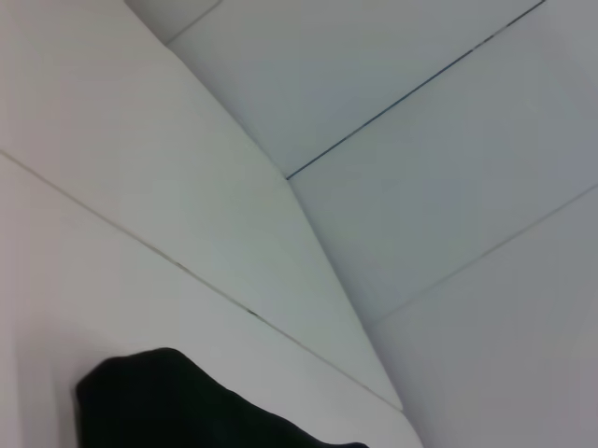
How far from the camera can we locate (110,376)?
0.885 feet

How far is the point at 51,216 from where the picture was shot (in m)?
0.334

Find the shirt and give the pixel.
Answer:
(187, 400)

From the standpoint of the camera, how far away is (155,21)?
0.937m

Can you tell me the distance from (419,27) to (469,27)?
0.099 metres

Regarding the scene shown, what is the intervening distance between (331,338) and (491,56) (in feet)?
2.158

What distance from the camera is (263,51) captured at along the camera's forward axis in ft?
3.349

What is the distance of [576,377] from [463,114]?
49.6 centimetres

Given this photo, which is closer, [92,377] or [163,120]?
[92,377]

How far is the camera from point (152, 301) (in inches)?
14.89

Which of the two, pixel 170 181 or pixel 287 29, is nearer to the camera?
pixel 170 181

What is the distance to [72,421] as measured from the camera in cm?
24.9

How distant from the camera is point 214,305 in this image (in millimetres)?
468

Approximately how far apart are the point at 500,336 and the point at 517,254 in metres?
0.136

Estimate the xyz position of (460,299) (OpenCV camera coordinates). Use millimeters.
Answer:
(273, 117, 930)

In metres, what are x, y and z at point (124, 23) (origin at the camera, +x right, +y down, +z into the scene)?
(-0.225, -0.274, 0.771)

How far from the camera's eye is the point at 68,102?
45.5 cm

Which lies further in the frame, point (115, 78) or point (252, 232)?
point (252, 232)
